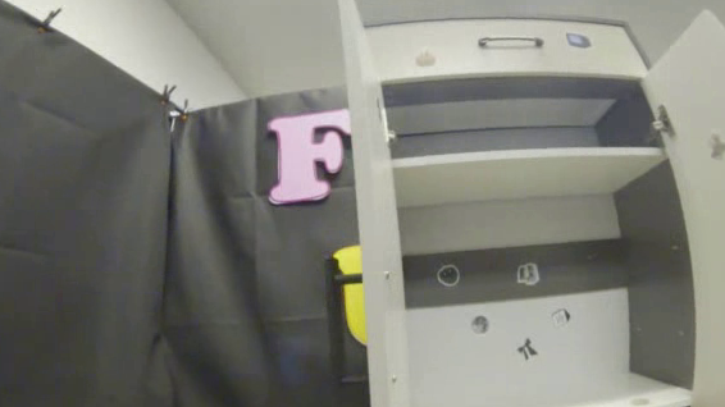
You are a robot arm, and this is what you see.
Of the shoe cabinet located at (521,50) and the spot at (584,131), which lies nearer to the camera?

the shoe cabinet located at (521,50)

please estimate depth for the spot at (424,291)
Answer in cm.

about 38.0 cm

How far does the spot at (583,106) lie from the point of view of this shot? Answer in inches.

about 13.7 in

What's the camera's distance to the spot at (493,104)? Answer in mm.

about 343 mm

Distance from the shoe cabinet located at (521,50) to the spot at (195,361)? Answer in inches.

about 20.6 in

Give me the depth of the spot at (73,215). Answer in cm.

about 38.9 cm

